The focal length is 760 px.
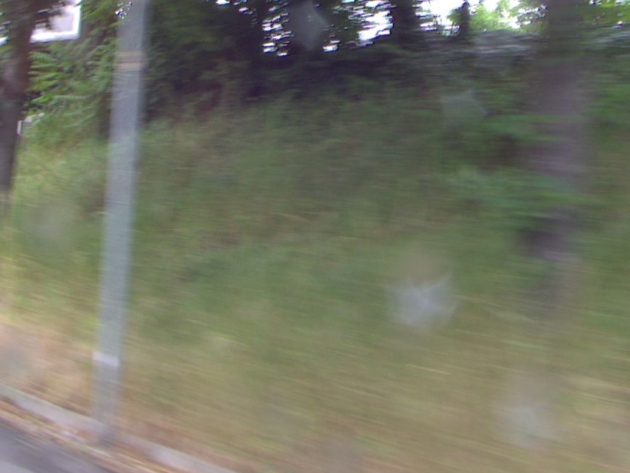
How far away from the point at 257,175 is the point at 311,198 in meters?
0.85

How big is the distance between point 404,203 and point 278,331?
3122 mm

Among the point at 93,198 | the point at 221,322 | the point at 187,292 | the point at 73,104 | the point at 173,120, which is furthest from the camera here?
the point at 73,104

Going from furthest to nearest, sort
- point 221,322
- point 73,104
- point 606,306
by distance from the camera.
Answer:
point 73,104 → point 221,322 → point 606,306

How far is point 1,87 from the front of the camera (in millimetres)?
8583

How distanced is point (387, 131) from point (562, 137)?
4066 millimetres

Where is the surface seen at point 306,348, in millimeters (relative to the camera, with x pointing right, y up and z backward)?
(-56, -652, -4610)

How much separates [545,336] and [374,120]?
15.8 feet

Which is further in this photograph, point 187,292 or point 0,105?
point 0,105

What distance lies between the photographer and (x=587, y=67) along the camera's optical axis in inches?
188

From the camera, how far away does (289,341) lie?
16.4ft

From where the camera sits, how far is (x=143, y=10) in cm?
453

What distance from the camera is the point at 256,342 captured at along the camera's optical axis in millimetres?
4804

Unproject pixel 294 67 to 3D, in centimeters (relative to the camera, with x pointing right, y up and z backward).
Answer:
(-33, 247, -1147)

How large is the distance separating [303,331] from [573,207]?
1.80 metres

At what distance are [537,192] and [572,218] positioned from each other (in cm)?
30

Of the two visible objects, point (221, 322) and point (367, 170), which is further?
point (367, 170)

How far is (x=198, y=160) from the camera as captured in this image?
337 inches

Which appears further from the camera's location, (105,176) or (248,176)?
(105,176)

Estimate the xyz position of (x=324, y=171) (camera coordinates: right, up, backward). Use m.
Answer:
(0.09, 0.67, -8.19)

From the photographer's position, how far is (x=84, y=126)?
12404 mm

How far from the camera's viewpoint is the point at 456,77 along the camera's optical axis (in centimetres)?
860

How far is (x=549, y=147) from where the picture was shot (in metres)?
4.72
